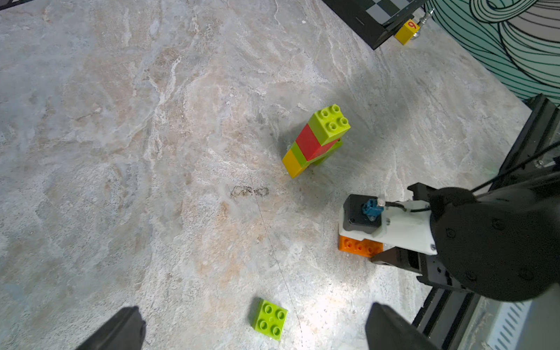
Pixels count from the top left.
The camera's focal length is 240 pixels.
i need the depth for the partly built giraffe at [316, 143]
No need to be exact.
29 cm.
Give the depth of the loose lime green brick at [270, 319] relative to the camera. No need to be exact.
28 cm.
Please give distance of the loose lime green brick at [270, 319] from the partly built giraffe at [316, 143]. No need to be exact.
20 cm.
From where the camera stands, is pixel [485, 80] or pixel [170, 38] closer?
Pixel [170, 38].
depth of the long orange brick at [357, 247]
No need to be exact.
34 cm.
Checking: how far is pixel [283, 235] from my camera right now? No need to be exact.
33 cm.
